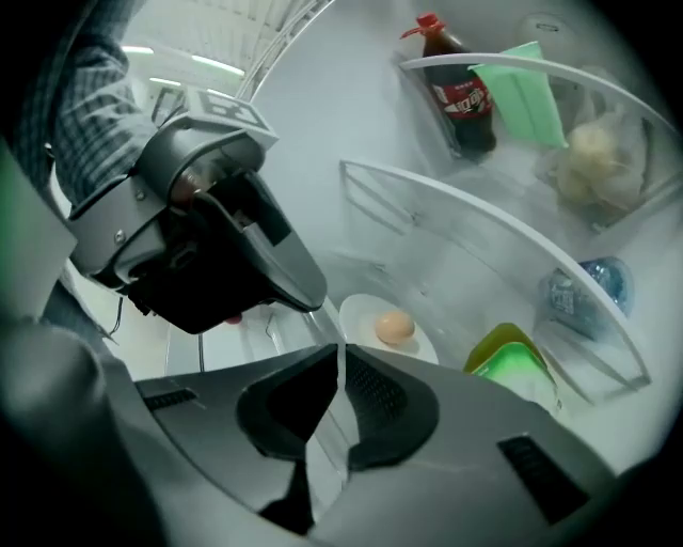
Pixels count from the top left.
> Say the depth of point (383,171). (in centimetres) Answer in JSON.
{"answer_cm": 16.2}
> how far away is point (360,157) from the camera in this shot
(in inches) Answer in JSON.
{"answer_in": 9.1}
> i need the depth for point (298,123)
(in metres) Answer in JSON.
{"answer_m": 0.158}
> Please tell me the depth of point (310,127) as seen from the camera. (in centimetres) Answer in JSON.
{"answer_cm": 16.8}
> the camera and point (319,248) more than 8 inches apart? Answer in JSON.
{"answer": true}
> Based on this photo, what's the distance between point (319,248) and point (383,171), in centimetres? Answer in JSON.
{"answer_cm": 18.7}
